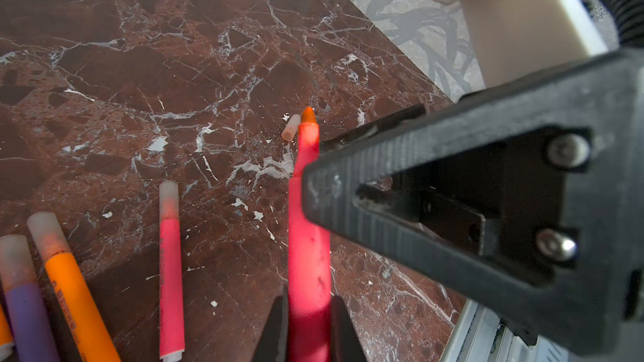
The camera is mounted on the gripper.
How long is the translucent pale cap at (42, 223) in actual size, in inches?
~1.3 inches.
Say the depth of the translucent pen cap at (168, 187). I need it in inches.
~9.2 inches.
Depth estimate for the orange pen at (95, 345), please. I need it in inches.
~6.5 inches.
